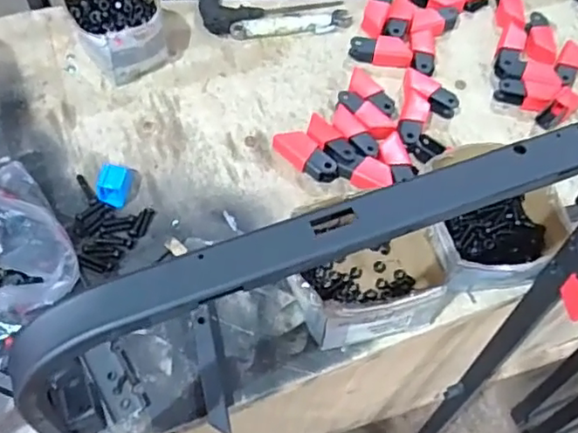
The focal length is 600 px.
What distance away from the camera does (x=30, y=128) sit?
77.4cm

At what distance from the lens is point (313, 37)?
90.0 centimetres

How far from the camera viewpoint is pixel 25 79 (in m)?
0.81

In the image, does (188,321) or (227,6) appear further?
(227,6)

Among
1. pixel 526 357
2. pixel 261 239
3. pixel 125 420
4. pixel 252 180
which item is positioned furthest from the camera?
pixel 526 357

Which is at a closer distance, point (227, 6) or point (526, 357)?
point (227, 6)

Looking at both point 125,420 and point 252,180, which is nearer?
point 125,420

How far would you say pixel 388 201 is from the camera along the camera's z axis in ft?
1.21

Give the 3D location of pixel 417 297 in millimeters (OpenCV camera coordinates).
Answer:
(130, 82, 611)

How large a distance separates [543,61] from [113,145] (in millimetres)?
632

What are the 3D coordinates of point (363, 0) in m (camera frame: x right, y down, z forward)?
(0.116, -0.337, 0.942)

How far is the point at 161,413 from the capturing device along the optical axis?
605mm

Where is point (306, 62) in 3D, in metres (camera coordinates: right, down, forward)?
(0.025, -0.224, 0.879)

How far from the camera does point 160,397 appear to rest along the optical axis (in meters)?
0.61

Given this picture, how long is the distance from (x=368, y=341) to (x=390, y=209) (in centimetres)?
31.5

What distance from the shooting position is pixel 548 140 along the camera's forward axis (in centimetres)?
39.9

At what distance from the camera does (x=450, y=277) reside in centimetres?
63.4

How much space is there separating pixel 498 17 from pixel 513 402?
910 mm

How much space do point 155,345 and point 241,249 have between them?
339mm

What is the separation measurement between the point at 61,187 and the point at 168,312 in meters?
0.46

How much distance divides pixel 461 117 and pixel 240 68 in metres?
0.32

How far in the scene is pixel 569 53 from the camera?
0.92 metres

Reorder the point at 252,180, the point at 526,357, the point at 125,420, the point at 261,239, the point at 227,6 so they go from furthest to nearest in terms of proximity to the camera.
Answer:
the point at 526,357 > the point at 227,6 > the point at 252,180 > the point at 125,420 > the point at 261,239
